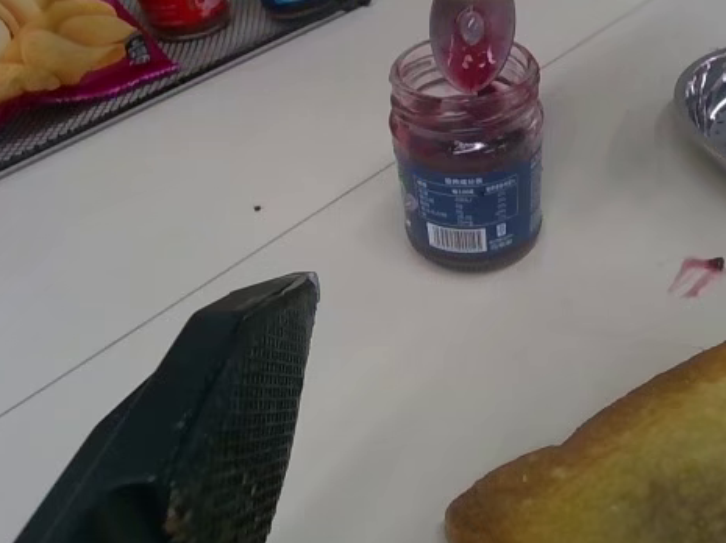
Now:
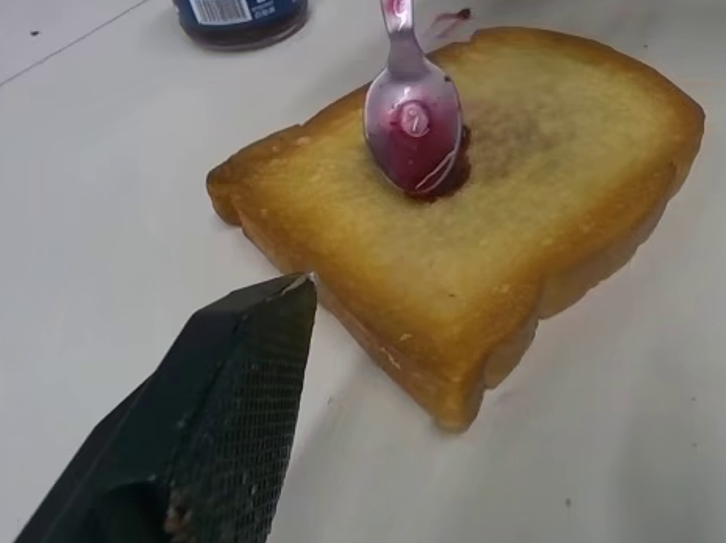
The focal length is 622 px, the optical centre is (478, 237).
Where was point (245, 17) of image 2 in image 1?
[481, 248]
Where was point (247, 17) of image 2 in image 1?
[482, 248]
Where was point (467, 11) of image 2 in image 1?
[720, 261]
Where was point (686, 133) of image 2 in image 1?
out of view
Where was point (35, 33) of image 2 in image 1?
[258, 208]
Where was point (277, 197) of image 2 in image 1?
out of view
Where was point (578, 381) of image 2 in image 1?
out of view
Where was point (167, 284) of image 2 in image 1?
out of view
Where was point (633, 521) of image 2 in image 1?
out of view
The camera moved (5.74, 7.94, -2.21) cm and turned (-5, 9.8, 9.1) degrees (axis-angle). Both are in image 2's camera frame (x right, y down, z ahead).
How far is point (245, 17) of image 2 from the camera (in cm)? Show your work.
Same point in image 1: (481, 248)
Lens distortion: small
Corrected for the turn = (481, 248) rotated by (5, -9.8, -9.1) degrees = (371, 201)
Disparity in y = 201 − 17 = 184 px
Pixels from centre = 201 − 237 = -36 px
Depth = (focal length × move down − pixels from centre × move ahead) ÷ disparity = (622 × 7.94 − (-36) × (-2.21)) ÷ 184 = (4938.68 − 79.56) ÷ 184 = 4859.12 ÷ 184 = 26.4 cm
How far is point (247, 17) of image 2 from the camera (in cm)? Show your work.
Same point in image 1: (482, 248)
Lens distortion: small
Corrected for the turn = (482, 248) rotated by (5, -9.8, -9.1) degrees = (372, 201)
Disparity in y = 201 − 17 = 184 px
Pixels from centre = 201 − 237 = -36 px
Depth = (focal length × move down − pixels from centre × move ahead) ÷ disparity = (622 × 7.94 − (-36) × (-2.21)) ÷ 184 = (4938.68 − 79.56) ÷ 184 = 4859.12 ÷ 184 = 26.4 cm
